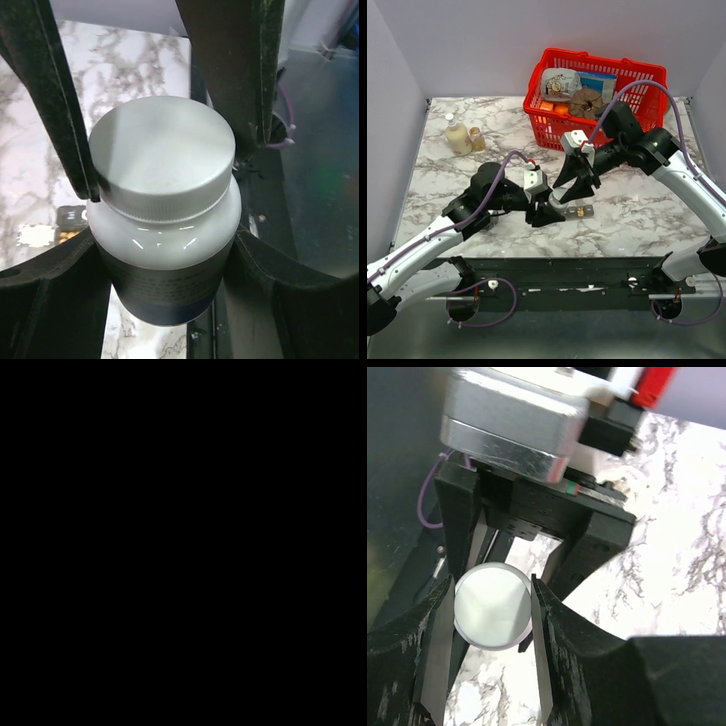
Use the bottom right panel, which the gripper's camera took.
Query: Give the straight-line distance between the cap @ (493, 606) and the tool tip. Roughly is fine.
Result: 0.01 meters
